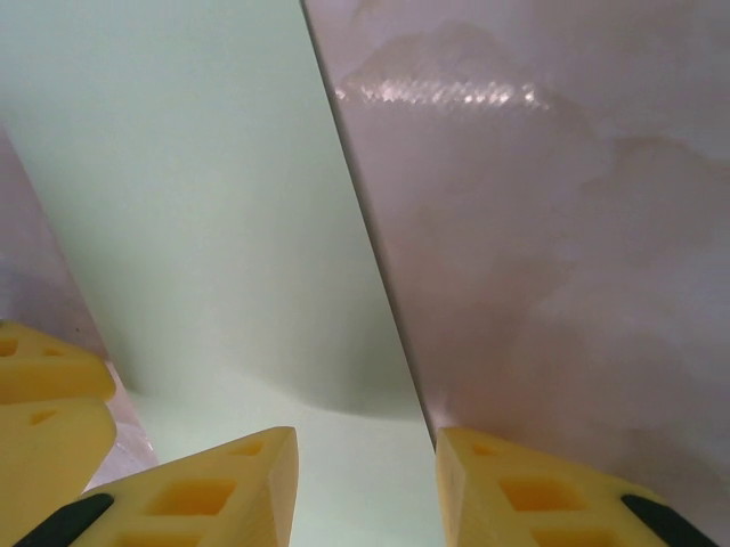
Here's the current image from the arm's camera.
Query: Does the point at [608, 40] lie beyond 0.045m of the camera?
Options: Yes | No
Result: Yes
